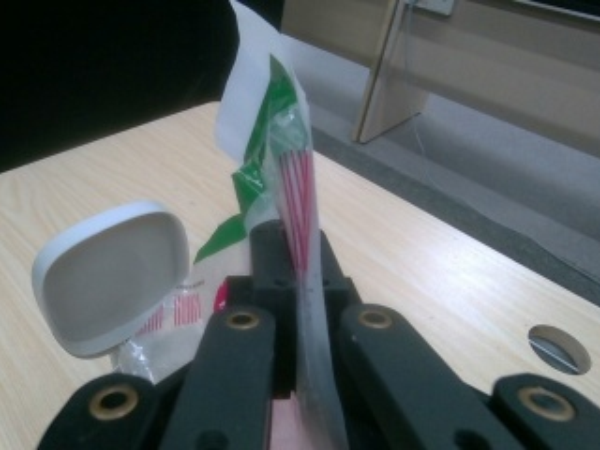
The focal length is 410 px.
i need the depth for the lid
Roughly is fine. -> 19 centimetres.
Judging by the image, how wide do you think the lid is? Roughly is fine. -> 7 centimetres.
